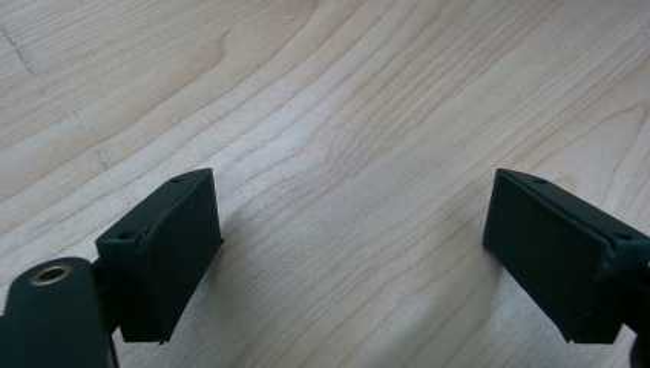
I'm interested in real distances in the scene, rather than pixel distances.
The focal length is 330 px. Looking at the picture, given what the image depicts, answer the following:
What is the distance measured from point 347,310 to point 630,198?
10.0cm

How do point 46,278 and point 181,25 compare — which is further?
point 181,25

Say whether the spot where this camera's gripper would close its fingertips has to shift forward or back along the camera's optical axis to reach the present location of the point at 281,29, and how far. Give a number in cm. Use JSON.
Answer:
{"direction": "forward", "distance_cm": 2.8}

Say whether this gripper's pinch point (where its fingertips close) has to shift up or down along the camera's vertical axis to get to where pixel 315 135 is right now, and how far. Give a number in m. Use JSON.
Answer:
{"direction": "up", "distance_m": 0.025}

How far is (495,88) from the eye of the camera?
0.420ft

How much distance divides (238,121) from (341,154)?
1.56 inches

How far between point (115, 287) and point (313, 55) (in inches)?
4.24

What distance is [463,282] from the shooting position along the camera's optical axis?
0.097 m

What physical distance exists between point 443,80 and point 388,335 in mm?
95

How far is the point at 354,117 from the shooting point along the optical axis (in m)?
0.122

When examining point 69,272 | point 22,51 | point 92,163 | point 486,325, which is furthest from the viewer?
point 22,51

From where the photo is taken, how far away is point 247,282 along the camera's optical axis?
0.097 m

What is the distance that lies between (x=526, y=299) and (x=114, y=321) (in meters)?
0.104

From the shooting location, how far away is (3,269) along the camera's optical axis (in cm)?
9.9

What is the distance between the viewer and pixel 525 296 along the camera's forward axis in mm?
95

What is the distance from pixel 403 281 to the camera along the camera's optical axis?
3.83 inches

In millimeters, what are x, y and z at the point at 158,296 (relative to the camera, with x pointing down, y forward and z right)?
(23, 67, -34)

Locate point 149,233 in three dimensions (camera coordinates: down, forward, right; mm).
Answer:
(10, 64, -34)

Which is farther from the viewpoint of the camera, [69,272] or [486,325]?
[486,325]

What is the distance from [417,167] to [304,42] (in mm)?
72

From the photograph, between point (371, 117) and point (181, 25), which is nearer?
point (371, 117)

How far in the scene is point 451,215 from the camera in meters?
0.106

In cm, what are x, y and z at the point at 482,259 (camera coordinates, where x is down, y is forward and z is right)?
(2.3, 10.0, 4.7)

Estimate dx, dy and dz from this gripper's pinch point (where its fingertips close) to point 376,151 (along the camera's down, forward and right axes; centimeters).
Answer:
(-1.9, 0.3, 0.8)

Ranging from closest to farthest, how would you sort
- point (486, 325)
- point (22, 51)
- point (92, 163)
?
point (486, 325)
point (92, 163)
point (22, 51)

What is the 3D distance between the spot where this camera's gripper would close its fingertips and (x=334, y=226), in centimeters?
1.2

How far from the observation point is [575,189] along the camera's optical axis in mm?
110
